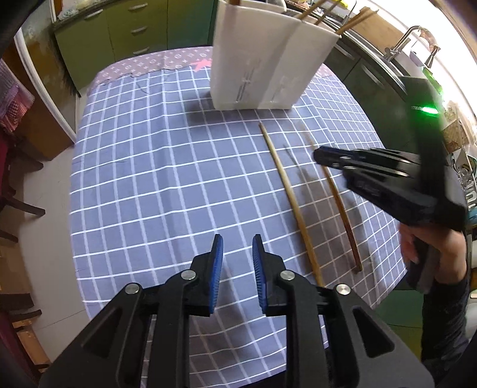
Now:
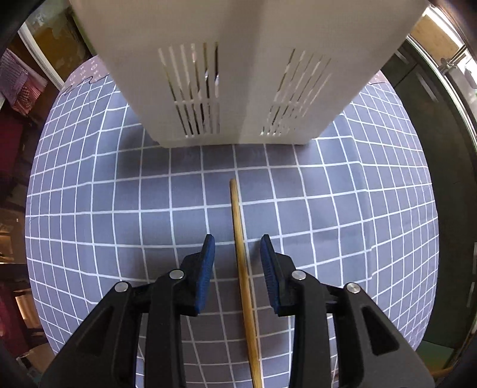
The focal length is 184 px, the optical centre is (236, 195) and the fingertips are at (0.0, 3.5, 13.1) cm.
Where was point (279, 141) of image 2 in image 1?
[276, 107]
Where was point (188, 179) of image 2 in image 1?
[236, 124]
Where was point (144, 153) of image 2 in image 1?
[205, 113]
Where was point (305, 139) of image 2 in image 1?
[289, 106]
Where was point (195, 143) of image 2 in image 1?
[235, 107]
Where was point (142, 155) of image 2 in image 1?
[204, 114]
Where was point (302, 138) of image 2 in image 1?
[288, 105]
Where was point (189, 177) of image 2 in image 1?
[237, 123]
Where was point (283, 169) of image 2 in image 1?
[283, 120]
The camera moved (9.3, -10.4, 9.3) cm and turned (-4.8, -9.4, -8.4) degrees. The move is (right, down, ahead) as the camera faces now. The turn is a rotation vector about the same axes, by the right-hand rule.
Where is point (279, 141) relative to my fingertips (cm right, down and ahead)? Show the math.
Match in image 1: (276, 107)
Lens distortion: too large to triangulate
Estimated depth ≈ 14.3 cm
Right of the camera ≈ 3.5 cm
Down from the camera ≈ -4.4 cm
From the fingertips = (right, down, depth) - fingertips = (3.5, -4.4, 14.3) - (0.0, 3.5, 13.1) = (3.5, -7.9, 1.2) cm
Is that point where the fingertips would close? no
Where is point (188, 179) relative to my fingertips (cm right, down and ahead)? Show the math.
Match in image 1: (236, 124)
Lens distortion: small
With the camera's turn undone = (236, 124) rotated by (4.8, 9.4, 8.4) degrees = (279, 107)
Parallax in x = 279 - 188 = 91 px
Pixels from centre = 279 - 236 = 43 px
Depth = (focal length · move right - pixels from centre · move ahead) / parallax = (184 · 9.3 - 43 · 9.3) / 91 = (1711.2 - 399.9) / 91 = 1311.3 / 91 = 14.4 cm
Right of the camera ≈ -3.9 cm
Down from the camera ≈ -1.3 cm
From the fingertips = (right, down, depth) - fingertips = (-3.9, -1.3, 14.4) - (0.0, 3.5, 13.1) = (-3.9, -4.8, 1.3) cm
Is that point where the fingertips would close? no
